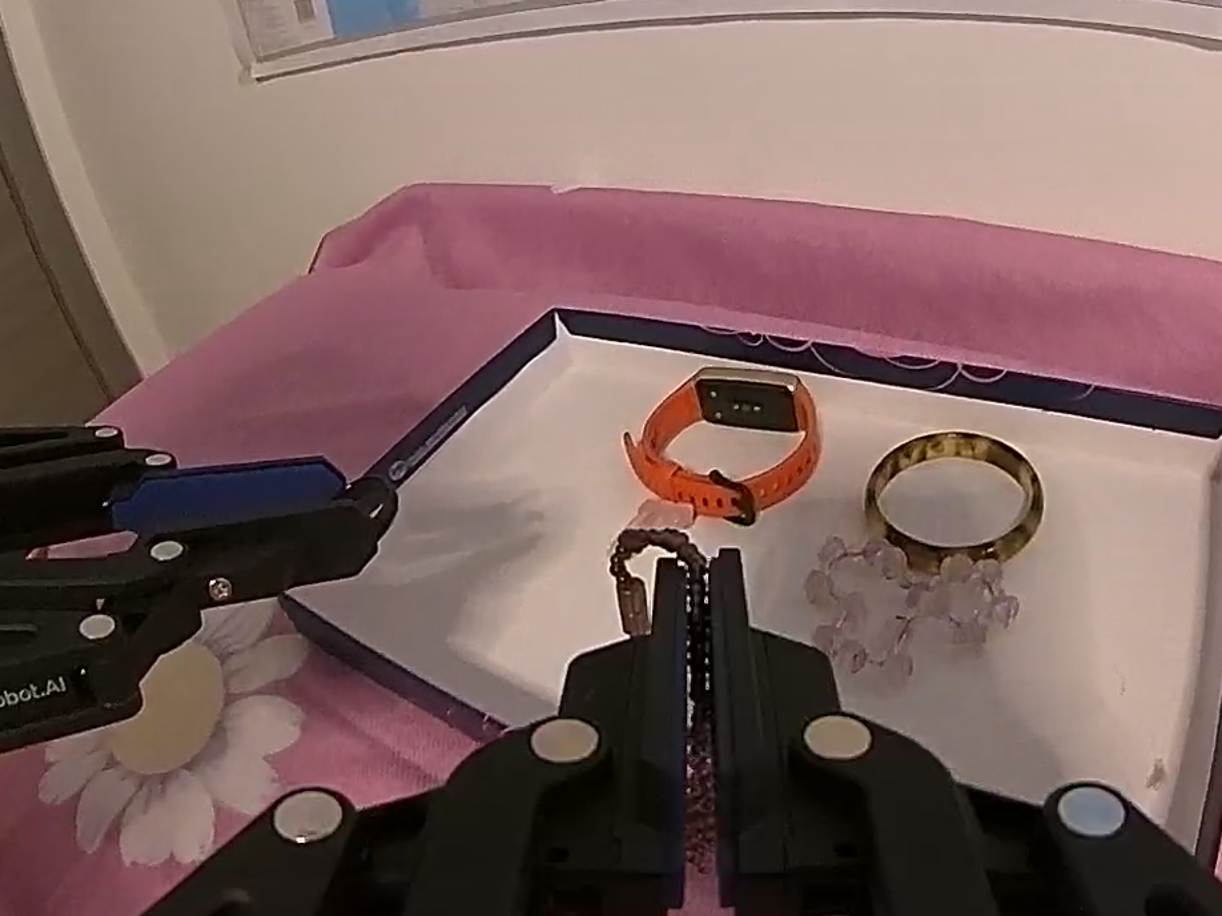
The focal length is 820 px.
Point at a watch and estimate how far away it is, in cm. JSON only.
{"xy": [747, 400], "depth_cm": 31.9}
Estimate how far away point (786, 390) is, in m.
0.309
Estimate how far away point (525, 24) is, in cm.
43.5
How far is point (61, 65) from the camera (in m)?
0.911
